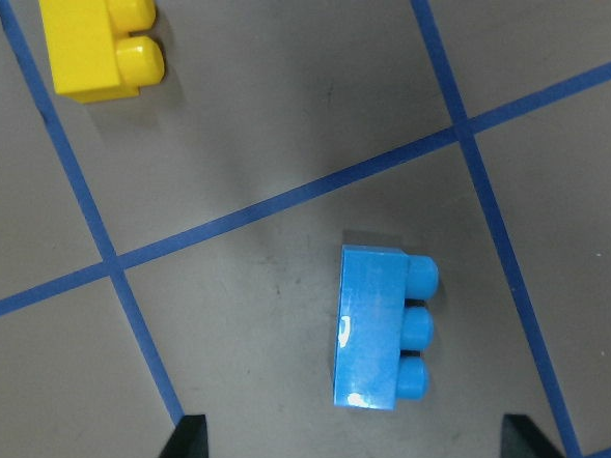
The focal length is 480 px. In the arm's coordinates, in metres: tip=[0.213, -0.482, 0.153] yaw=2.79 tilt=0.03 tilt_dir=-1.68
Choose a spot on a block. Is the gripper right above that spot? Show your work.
Block: at (376, 373)
Going straight down, the gripper lands at: (344, 329)
Gap right in the picture: about 0.019 m
Gap up in the picture: about -0.027 m
Picture right, in the arm's axes = (cos(yaw), sin(yaw)) = (cos(2.79), sin(2.79)) = (-0.939, 0.344)
Picture up, in the arm's axes = (-sin(yaw), cos(yaw)) = (-0.344, -0.939)
Move = gap right * picture right + gap up * picture up = 0.019 * (-0.939, 0.344) + (-0.027) * (-0.344, -0.939) = (-0.009, 0.032) m
Goal = tip + move = (0.213, -0.482) + (-0.009, 0.032) = (0.204, -0.450) m
Length of the move = sqrt((-0.009)^2 + 0.032^2) = 0.033 m
Lined up (within 0.02 m)? 0.033 >= 0.02, so no
